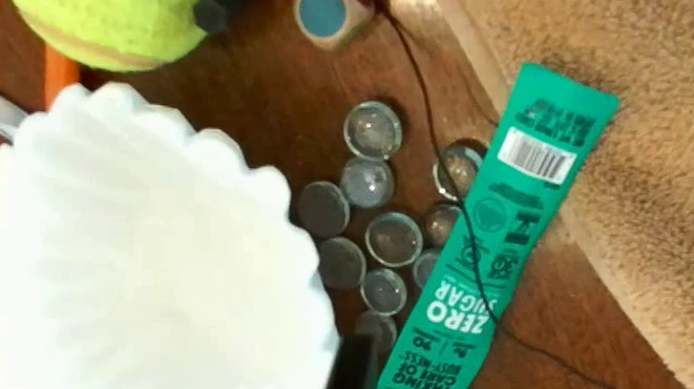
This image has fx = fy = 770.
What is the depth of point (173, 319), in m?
0.31
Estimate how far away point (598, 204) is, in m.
0.24
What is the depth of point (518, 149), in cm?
23.6
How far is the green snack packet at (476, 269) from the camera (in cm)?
26.3
